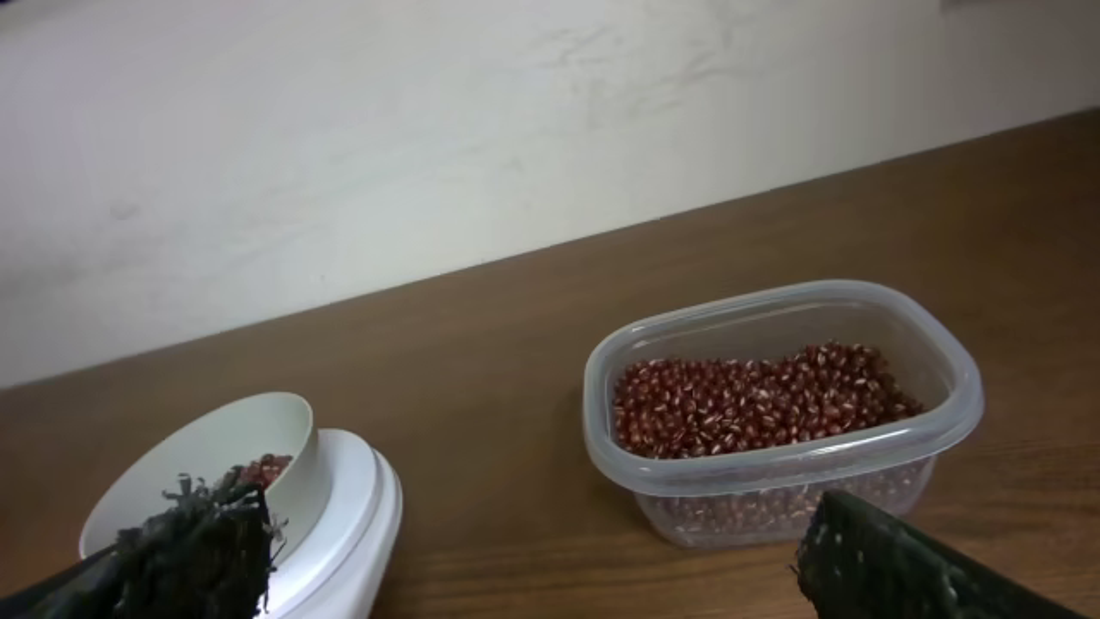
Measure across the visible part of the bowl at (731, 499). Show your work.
Real span ≈ 15.7 cm
Edges: (591, 458), (977, 368)
Span in pixels = sqrt((977 - 591)^2 + (458 - 368)^2) = 396 px
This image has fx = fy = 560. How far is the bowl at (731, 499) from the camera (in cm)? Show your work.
Depth = focal length * real span / span in pixels = 560 * 15.7 / 396 = 22.2 cm
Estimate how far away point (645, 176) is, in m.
0.59
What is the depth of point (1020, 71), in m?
0.53
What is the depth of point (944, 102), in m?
0.54
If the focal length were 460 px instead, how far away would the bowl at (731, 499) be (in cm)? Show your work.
Depth = focal length * real span / span in pixels = 460 * 15.7 / 396 = 18.2 cm
